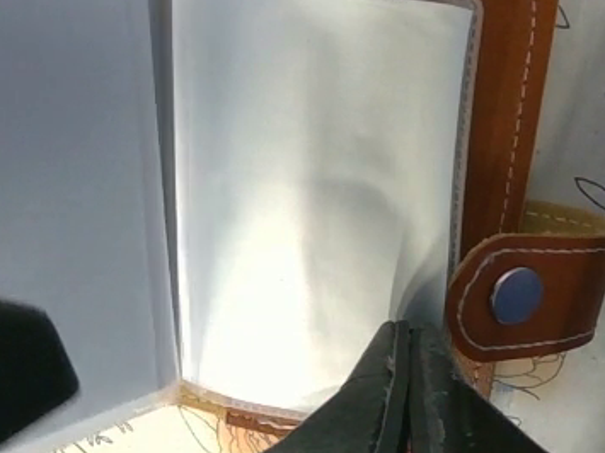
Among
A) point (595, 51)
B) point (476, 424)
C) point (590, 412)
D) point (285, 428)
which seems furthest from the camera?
point (285, 428)

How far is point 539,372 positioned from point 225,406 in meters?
0.071

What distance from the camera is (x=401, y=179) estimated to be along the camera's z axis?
137 mm

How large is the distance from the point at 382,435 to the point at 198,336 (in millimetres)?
86

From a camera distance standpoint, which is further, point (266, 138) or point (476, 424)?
point (266, 138)

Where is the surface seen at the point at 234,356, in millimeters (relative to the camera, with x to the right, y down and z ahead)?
(-14, 29, 165)

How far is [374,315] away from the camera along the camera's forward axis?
151mm

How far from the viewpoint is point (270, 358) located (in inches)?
6.39

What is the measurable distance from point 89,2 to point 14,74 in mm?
19

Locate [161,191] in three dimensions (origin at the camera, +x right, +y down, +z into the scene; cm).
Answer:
(-2.8, -0.7, 15.8)

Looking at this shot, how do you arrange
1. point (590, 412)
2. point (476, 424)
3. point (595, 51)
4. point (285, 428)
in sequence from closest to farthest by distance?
point (476, 424) → point (595, 51) → point (590, 412) → point (285, 428)

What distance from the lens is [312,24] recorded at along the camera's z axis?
131mm

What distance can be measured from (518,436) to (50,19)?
11.0cm

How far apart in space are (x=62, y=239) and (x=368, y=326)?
6.3 cm

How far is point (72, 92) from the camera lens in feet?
0.481

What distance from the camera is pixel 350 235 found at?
0.145 meters

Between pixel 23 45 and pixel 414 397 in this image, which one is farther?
pixel 23 45

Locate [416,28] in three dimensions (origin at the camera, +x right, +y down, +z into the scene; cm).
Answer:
(2.0, -3.4, 12.5)

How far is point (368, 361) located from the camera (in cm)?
11.8

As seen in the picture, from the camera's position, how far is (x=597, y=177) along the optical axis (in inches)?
5.13

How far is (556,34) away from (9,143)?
0.100 metres

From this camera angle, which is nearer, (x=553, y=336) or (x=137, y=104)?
(x=553, y=336)

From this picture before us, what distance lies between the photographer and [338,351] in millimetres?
157
